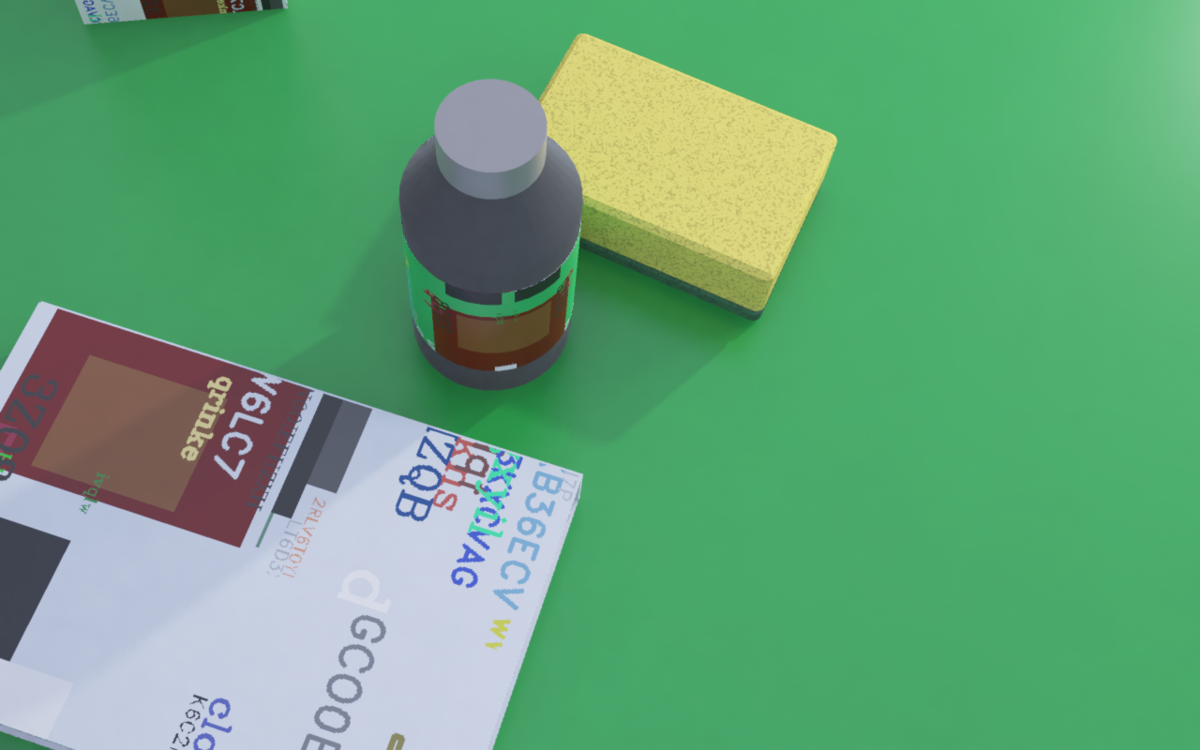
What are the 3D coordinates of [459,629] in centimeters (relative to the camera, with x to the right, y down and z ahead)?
(-4.1, 7.4, 42.1)

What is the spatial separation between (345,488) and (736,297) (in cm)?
14.3

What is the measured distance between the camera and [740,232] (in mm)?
473

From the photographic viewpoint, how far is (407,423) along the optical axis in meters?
0.448

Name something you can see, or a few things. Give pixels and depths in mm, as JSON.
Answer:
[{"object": "bottle", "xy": [491, 238], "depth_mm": 401}]

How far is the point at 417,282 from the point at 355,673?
115 millimetres

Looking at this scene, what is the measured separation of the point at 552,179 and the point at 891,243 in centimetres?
15.7

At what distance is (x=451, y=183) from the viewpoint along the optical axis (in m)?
0.394

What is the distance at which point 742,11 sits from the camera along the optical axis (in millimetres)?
551

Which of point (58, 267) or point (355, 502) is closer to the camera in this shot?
point (355, 502)

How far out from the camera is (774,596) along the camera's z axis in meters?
0.453

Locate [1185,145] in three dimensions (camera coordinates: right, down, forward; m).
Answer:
(0.216, -0.084, 0.537)

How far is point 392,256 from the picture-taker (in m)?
0.496

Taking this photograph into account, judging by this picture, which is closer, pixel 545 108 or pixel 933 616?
pixel 933 616

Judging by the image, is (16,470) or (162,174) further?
(162,174)

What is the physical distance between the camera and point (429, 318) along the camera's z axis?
44.7 centimetres

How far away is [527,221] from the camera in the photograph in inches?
15.81

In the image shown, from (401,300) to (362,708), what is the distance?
0.468 ft
